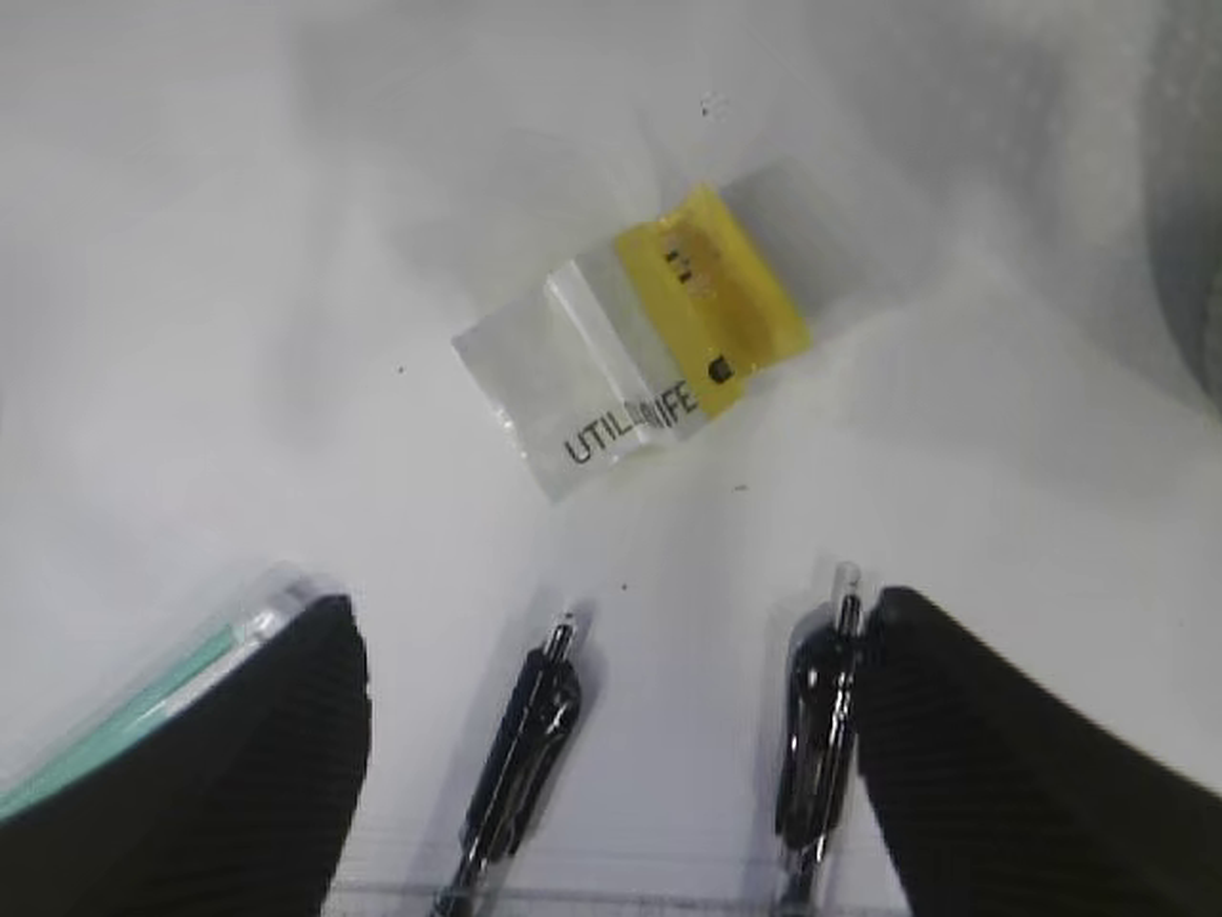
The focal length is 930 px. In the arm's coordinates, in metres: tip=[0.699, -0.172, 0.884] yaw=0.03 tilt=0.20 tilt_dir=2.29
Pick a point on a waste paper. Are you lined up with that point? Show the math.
Waste paper: at (634, 342)
Spot straight below the gripper: (643, 455)
Offset right in the image ~ -0.001 m
Offset up in the image ~ 0.025 m
Image right, in the arm's axes = (cos(yaw), sin(yaw)) = (cos(0.03), sin(0.03)) = (1.000, 0.030)
Image up, in the arm's axes = (-sin(yaw), cos(yaw)) = (-0.030, 1.000)
Move = offset right * image right + offset up * image up = -0.001 * (1.000, 0.030) + 0.025 * (-0.030, 1.000) = (-0.002, 0.025) m
Goal = tip + move = (0.699, -0.172) + (-0.002, 0.025) = (0.697, -0.147) m
Length of the move = sqrt((-0.002)**2 + 0.025**2) = 0.025 m
Lined up (within 0.02 m)? 0.025 >= 0.02, so no
